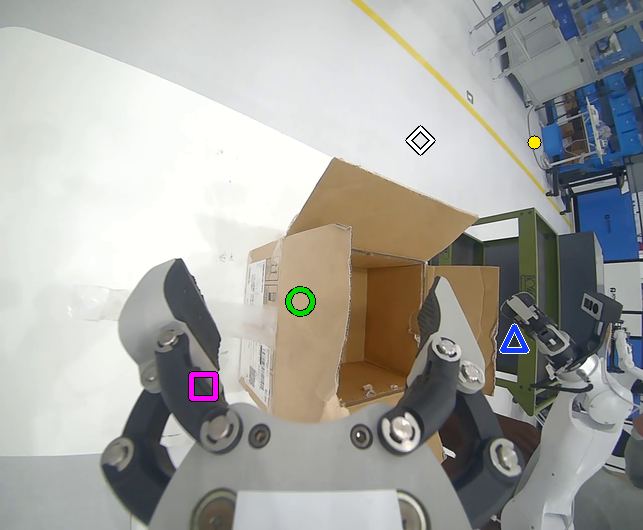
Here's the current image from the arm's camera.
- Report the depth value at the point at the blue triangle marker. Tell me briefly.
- Approximately 1.0 m.
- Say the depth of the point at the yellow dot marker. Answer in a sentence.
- That's 3.6 m.
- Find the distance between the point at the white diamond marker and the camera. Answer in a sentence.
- It's about 1.8 m away.
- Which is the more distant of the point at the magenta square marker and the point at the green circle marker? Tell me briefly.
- Looks like the point at the green circle marker.
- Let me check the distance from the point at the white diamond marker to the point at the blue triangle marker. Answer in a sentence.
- My estimate is 1.5 m.
